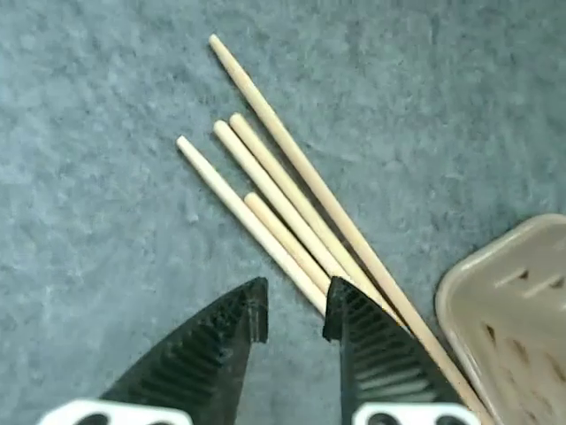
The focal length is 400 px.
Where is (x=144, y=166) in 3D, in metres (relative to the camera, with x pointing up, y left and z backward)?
(0.018, 0.058, -0.157)

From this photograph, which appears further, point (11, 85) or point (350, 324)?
point (11, 85)

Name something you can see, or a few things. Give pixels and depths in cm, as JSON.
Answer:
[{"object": "loose chopsticks", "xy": [284, 204], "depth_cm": 15.7}]

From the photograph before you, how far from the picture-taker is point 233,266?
160mm

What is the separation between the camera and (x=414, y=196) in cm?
16.8

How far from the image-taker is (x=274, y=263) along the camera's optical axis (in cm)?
16.2

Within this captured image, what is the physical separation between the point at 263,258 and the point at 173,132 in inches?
2.42

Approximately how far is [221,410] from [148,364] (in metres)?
0.019

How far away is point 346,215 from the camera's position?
161mm

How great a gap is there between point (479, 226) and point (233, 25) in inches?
5.21

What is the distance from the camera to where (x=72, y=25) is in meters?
0.155

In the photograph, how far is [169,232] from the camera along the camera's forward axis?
15.8 centimetres

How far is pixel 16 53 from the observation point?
0.152 metres

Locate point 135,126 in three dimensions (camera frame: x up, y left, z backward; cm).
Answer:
(3.4, 6.2, -15.7)

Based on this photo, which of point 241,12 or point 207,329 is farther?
point 241,12

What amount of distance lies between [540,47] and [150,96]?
16.7 centimetres

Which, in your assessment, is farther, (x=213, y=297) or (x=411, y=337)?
(x=213, y=297)

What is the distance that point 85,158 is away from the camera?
0.155 meters
